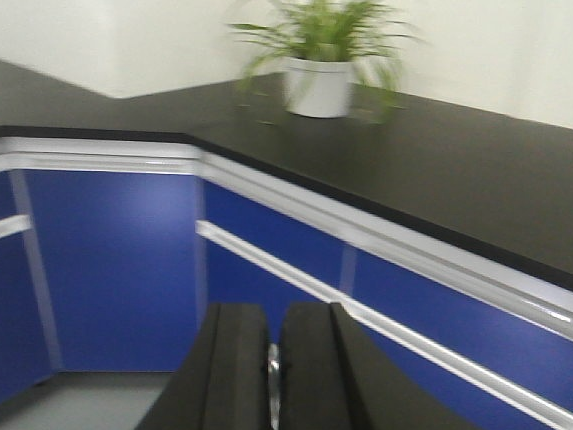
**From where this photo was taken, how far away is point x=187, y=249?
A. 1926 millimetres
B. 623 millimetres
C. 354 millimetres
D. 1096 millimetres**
D.

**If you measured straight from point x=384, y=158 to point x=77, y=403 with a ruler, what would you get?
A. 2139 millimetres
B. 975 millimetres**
B.

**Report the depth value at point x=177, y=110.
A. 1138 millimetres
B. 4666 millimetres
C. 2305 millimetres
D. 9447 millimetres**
A.

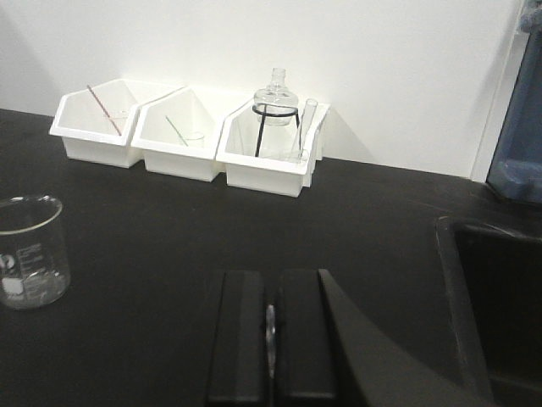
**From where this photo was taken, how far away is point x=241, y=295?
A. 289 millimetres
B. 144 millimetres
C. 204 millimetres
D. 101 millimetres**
D.

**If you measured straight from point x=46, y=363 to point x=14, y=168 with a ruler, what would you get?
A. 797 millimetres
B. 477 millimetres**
B.

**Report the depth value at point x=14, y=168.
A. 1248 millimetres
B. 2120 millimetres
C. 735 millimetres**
C.

